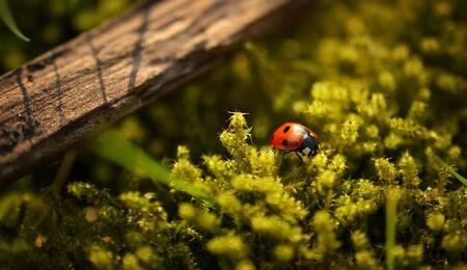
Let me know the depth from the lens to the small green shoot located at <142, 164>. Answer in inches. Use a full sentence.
The small green shoot located at <142, 164> is at a depth of 3.7 inches.
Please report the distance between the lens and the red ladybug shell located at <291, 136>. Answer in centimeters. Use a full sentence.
The camera sees the red ladybug shell located at <291, 136> at a depth of 9.8 centimeters.
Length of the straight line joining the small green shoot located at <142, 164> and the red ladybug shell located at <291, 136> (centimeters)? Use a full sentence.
A string stretched from the small green shoot located at <142, 164> to the red ladybug shell located at <291, 136> would measure 2.0 centimeters.
